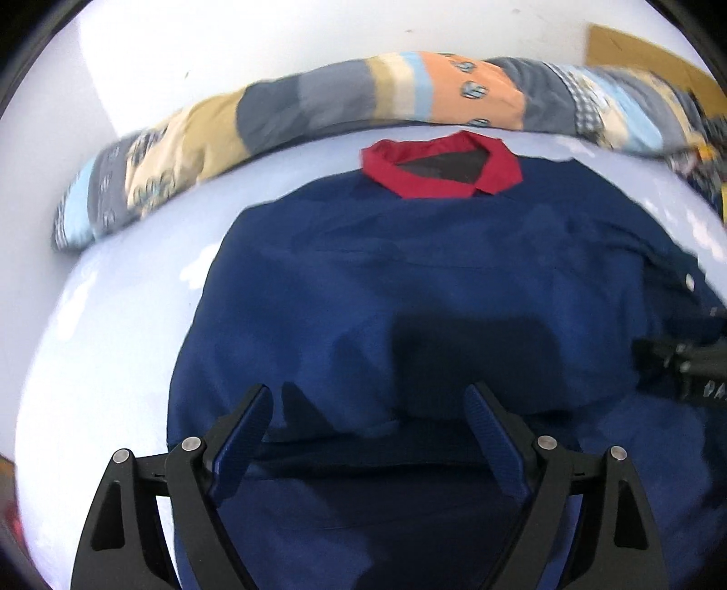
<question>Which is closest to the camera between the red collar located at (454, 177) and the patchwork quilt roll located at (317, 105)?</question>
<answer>red collar</answer>
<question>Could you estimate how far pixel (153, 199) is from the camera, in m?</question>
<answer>0.359</answer>
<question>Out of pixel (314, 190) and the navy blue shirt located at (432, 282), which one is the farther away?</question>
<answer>pixel (314, 190)</answer>
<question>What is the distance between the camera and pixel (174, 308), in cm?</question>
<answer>22.8</answer>
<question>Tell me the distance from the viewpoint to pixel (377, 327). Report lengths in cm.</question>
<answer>13.7</answer>
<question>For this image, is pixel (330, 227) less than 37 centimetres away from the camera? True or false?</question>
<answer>true</answer>
